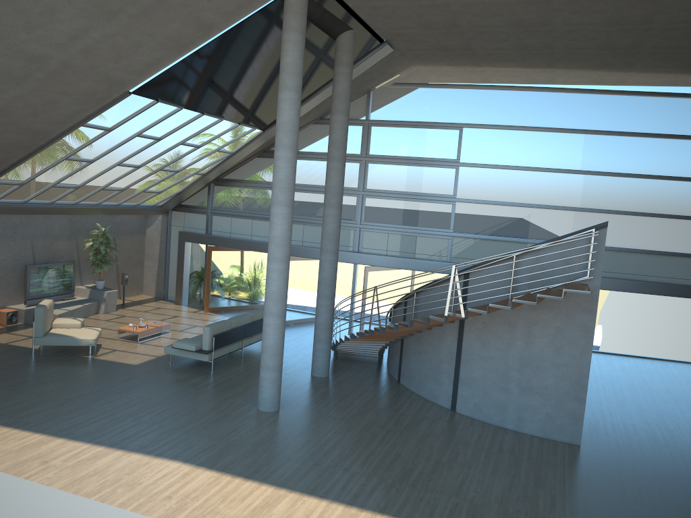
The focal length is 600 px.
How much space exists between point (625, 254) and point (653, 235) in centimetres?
78

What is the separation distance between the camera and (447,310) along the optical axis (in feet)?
30.6

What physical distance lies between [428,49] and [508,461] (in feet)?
29.2

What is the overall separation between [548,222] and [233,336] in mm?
8052

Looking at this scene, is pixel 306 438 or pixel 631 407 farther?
pixel 631 407

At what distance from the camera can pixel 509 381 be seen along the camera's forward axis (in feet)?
33.2

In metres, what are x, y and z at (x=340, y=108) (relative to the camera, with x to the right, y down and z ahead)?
(-0.10, -2.95, 11.74)

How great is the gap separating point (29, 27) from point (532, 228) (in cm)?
1142

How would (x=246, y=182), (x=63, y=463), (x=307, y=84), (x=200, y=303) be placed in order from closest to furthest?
1. (x=63, y=463)
2. (x=307, y=84)
3. (x=246, y=182)
4. (x=200, y=303)

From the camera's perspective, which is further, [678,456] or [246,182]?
[246,182]

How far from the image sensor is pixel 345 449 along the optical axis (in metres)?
8.82

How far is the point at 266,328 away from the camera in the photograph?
9.98 meters

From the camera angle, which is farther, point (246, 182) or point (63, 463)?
point (246, 182)

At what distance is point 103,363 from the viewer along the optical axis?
12011 mm

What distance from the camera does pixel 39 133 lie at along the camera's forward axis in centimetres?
1080

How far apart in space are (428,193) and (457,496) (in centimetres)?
902

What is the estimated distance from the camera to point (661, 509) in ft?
25.4

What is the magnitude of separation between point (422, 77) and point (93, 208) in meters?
9.45

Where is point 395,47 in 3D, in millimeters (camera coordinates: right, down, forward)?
(1112, -4743, 13416)

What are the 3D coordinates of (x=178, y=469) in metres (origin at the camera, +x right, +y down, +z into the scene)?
(-2.17, 2.74, 7.78)

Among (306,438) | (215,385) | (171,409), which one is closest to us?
(306,438)

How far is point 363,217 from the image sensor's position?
52.2 feet

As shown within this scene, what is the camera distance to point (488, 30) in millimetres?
11559
